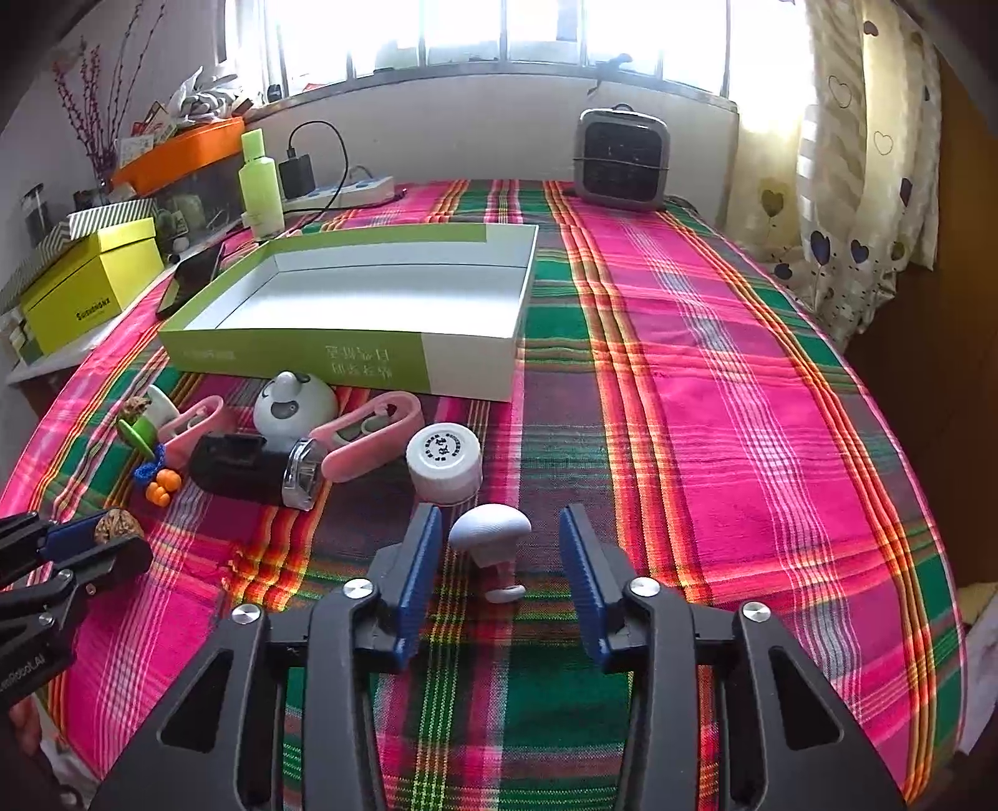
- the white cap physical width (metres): 0.026
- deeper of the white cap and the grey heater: grey heater
